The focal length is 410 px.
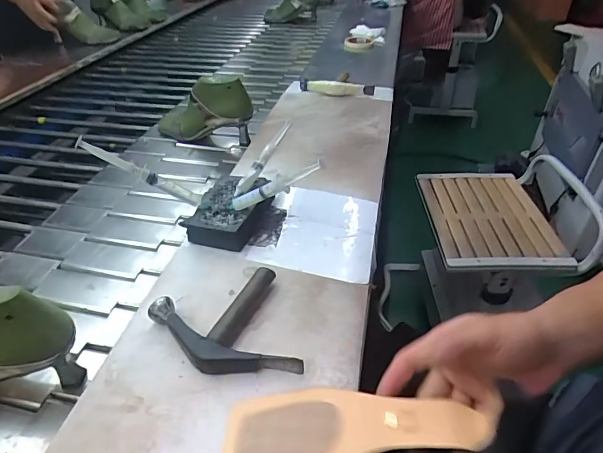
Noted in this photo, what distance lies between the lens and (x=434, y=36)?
211.8cm

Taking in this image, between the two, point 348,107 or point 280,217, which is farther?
point 348,107

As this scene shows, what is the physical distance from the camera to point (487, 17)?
223.9 centimetres

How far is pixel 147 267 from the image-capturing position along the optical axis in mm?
594

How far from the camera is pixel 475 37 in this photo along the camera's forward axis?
2.216 meters

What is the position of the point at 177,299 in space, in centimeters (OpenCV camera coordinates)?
(-14.2, 8.4, 47.0)

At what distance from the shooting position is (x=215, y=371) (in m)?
0.397

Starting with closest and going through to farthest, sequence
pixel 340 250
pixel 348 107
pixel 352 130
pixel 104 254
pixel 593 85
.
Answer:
pixel 340 250 → pixel 104 254 → pixel 352 130 → pixel 348 107 → pixel 593 85

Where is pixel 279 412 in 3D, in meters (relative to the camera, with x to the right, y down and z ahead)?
(-0.019, 0.164, 0.363)

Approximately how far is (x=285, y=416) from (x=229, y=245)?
234 millimetres

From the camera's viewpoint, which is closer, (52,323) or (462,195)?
(52,323)

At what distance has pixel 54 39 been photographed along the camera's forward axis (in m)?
1.467

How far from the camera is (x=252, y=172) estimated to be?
0.575 m

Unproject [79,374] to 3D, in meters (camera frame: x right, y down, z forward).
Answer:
(-0.242, 0.161, 0.446)

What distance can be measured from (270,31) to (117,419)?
175.4 cm

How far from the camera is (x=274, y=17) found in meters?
1.910

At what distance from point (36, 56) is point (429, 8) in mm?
1814

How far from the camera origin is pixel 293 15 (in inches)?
70.03

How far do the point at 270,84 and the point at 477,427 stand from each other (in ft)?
3.398

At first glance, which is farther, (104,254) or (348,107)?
(348,107)

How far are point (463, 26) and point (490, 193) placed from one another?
150.0 centimetres

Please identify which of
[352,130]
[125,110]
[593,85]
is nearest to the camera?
[352,130]

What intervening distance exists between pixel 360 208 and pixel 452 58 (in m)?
2.030
